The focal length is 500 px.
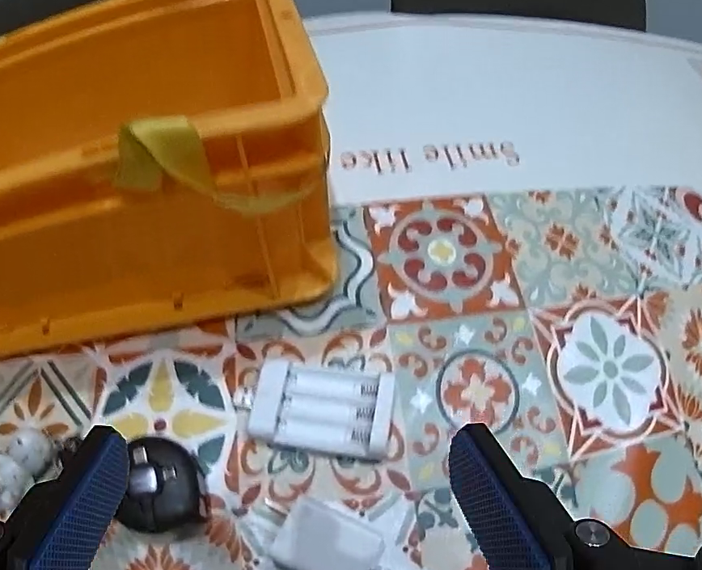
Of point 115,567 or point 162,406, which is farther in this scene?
point 162,406

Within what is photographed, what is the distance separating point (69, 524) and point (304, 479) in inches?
7.42

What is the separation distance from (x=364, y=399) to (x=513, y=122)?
28.9 centimetres

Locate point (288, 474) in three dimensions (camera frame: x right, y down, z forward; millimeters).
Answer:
(-32, 101, 252)

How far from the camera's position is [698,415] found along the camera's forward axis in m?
0.265

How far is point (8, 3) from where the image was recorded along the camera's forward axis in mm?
466

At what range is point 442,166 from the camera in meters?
0.380

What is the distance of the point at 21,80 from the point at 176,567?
348 mm

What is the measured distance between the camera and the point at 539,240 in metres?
0.340

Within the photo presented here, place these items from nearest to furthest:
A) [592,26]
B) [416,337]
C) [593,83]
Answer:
[416,337] → [593,83] → [592,26]

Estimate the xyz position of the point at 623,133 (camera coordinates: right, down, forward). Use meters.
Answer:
(0.265, -0.145, 0.414)

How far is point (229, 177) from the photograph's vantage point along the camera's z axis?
209 mm

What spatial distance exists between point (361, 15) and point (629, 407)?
486mm

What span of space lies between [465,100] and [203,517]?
396mm

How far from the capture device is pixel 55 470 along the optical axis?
0.804 feet

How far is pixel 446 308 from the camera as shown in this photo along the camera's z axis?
0.309 meters

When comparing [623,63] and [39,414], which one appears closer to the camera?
[39,414]

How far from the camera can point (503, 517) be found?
8.5cm

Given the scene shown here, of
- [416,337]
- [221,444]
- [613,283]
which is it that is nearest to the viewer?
[221,444]

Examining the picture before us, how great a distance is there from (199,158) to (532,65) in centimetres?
42.4

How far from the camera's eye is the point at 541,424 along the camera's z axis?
0.267 metres

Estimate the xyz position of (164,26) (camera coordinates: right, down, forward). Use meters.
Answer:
(-0.124, -0.183, 0.297)

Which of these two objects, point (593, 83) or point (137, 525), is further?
point (593, 83)
